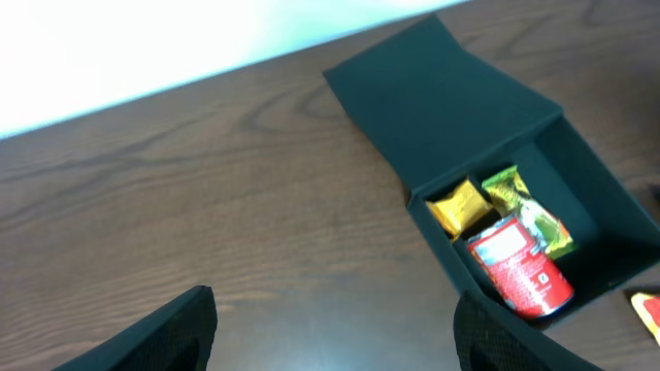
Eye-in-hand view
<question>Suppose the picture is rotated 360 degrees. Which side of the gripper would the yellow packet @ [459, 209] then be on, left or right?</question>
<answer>right</answer>
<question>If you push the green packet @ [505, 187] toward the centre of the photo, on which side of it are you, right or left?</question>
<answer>right</answer>
